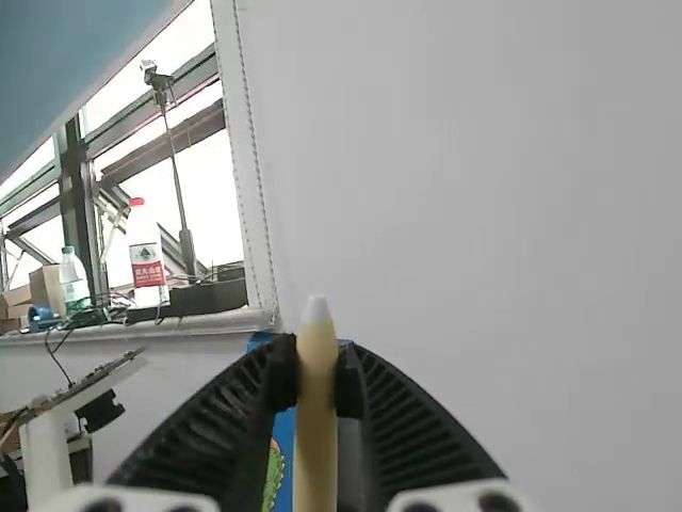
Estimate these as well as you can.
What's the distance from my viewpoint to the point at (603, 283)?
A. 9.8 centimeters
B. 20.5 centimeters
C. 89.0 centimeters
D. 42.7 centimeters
D

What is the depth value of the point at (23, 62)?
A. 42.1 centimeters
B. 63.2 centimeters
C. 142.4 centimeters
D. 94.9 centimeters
C

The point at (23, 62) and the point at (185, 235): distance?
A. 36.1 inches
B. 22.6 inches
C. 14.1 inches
A

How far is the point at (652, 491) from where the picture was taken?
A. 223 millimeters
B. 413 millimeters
B

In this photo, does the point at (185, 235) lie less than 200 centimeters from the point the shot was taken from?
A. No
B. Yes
B

